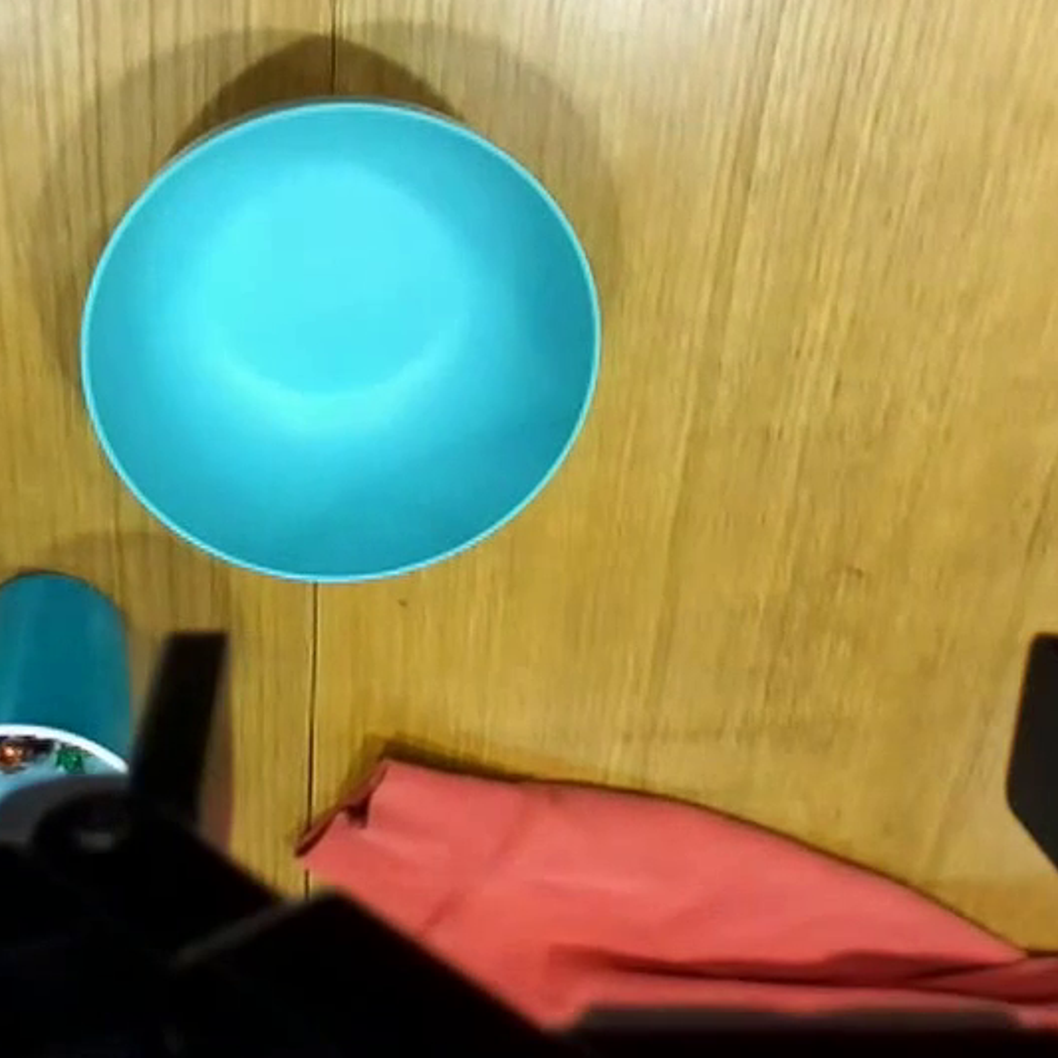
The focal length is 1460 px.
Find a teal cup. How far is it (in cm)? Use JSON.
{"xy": [28, 669], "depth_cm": 54.9}
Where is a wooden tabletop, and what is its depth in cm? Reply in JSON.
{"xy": [852, 304], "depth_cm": 58.0}
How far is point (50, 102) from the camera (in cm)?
51.1
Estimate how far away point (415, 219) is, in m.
0.534
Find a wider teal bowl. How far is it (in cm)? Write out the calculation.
Location: (336, 342)
Endpoints: (80, 342), (598, 342)
Size in pixels = 598 - 80 = 518 px
Physical size ~ 18.1 cm
Distance = focal length * physical size / size in pixels = 1460 * 18.1 / 518 = 51.0 cm
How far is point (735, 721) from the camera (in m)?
0.692
